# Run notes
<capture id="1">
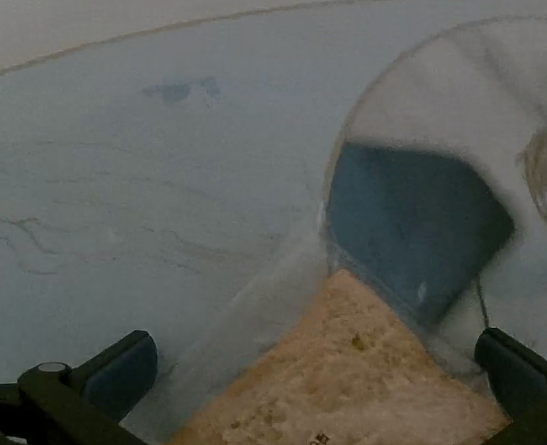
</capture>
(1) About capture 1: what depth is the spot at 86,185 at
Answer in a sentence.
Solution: The depth of the spot at 86,185 is 19.0 centimeters.
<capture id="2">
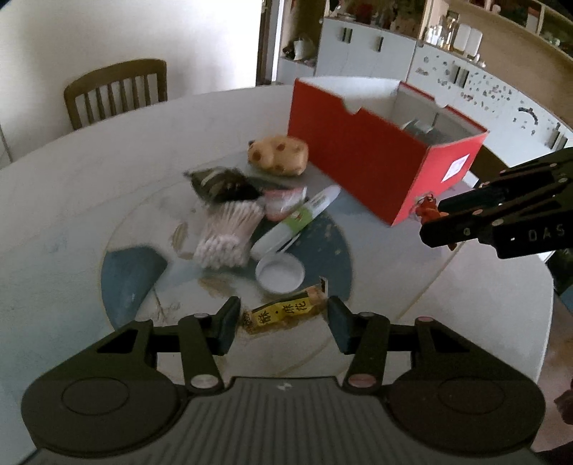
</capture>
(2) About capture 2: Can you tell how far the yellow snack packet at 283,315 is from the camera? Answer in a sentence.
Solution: From the lens, the yellow snack packet at 283,315 is about 14.7 centimeters away.
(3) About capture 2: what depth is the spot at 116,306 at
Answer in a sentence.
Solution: The z-distance from the camera to the spot at 116,306 is 19.5 centimeters.
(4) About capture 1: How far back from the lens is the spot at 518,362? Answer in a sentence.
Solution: The spot at 518,362 is at a depth of 11.2 centimeters.
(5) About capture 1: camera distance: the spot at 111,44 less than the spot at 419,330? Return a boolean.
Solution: False
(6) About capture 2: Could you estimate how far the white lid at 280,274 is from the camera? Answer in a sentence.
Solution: The camera sees the white lid at 280,274 at a depth of 22.6 centimeters.
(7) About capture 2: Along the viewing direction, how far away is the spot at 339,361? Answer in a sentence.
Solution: The spot at 339,361 has a depth from the camera of 18.8 centimeters.
